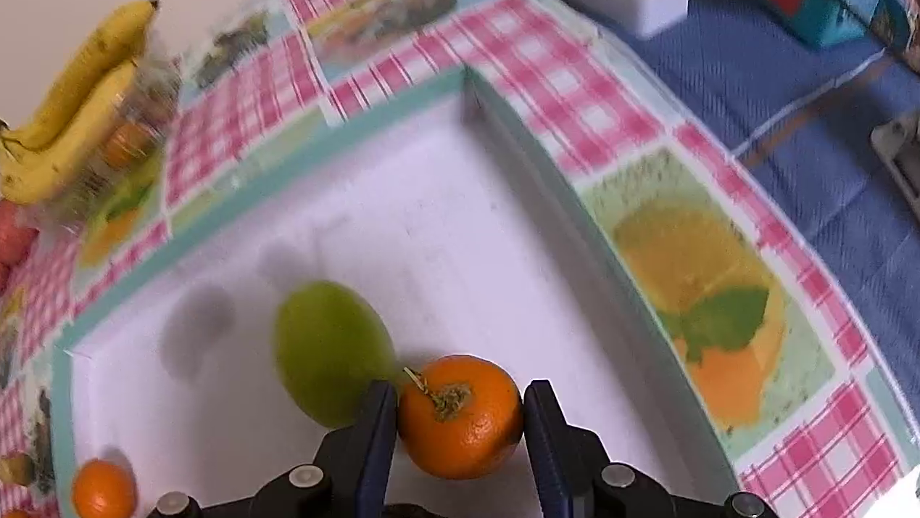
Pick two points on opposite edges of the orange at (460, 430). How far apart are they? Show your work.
Physical span ≈ 3.3 cm
Edge pixels: (460, 355), (460, 479)
Apparent span = 479 - 355 = 124 px
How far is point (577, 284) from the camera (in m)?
0.150
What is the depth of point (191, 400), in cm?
17.8
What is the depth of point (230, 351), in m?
0.181
